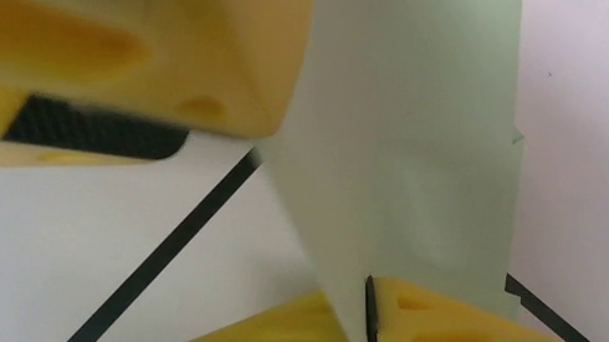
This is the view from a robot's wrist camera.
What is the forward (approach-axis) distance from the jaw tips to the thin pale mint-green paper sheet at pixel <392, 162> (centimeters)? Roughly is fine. 3
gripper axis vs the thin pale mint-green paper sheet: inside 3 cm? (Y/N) Y
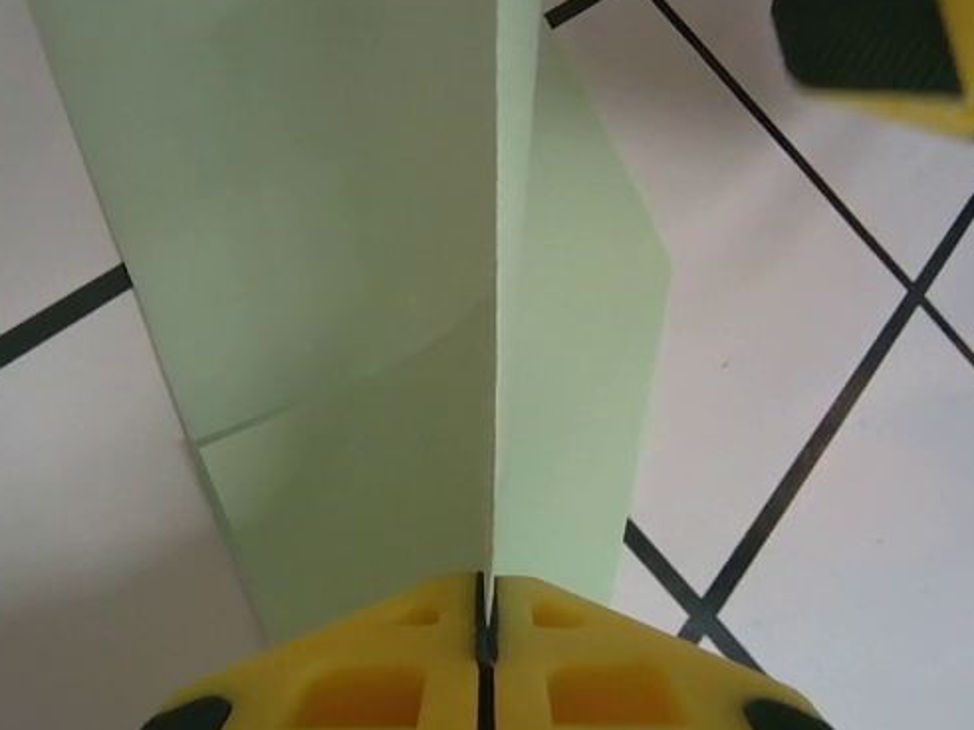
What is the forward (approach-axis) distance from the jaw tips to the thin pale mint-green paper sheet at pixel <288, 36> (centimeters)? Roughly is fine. 8
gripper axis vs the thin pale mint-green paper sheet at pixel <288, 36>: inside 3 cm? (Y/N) N
